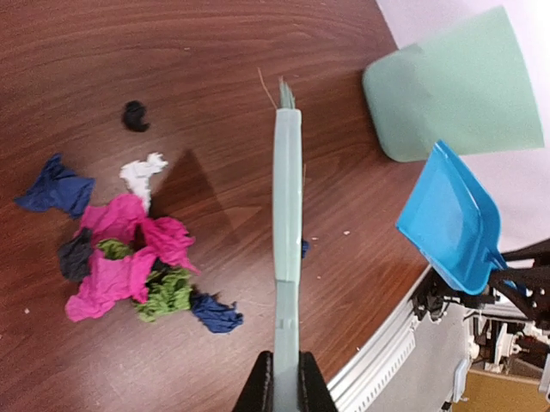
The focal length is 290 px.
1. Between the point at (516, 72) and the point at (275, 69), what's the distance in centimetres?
30.0 cm
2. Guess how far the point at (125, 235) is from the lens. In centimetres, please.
22.0 cm
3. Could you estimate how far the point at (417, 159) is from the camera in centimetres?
42.7 cm
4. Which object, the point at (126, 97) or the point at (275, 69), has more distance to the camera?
the point at (275, 69)
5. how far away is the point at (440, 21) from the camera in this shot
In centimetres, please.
46.2 cm
